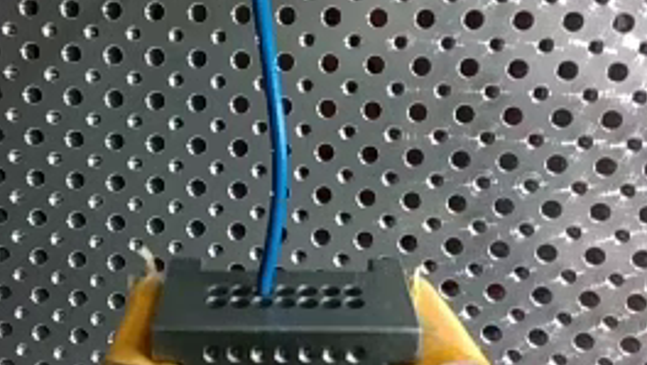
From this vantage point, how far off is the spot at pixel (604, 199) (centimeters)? 33.0
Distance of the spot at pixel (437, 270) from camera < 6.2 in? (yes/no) no
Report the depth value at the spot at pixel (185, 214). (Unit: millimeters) 348
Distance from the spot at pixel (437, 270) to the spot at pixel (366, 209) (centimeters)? 4.3
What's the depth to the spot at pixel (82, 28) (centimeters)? 33.6
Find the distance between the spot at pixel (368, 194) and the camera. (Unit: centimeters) 34.3
